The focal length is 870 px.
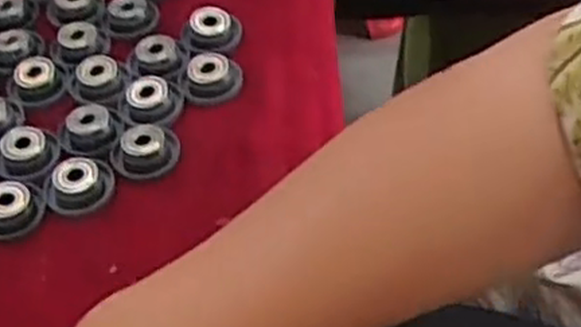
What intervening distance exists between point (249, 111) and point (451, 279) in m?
0.165

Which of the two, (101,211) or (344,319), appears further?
(101,211)

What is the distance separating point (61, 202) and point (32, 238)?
2.2cm

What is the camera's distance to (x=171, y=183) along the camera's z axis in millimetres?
422

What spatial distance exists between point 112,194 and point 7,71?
120 mm

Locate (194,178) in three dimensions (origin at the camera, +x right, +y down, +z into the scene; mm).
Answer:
(-48, 7, 426)

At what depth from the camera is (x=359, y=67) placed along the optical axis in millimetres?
1577

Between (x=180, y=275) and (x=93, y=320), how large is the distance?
0.034 meters

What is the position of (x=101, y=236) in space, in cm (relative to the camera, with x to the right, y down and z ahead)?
(-8.9, 3.4, 40.3)

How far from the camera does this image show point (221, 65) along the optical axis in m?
0.454

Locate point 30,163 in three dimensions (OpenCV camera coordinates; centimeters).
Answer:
(-13.0, 0.0, 42.8)

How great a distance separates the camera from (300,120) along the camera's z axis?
440 millimetres

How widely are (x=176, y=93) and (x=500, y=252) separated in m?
0.202

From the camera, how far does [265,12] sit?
0.493m

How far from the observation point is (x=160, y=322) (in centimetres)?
29.1

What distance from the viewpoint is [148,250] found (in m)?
0.399

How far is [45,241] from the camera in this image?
0.400 metres

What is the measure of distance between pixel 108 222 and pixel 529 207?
196 millimetres

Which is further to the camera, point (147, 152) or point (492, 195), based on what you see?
point (147, 152)

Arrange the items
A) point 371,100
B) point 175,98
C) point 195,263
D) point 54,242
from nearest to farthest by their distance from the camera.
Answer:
1. point 195,263
2. point 54,242
3. point 175,98
4. point 371,100

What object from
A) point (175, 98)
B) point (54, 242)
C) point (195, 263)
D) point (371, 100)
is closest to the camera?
point (195, 263)

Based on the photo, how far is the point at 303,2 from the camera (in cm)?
50.4

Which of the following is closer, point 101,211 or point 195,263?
point 195,263
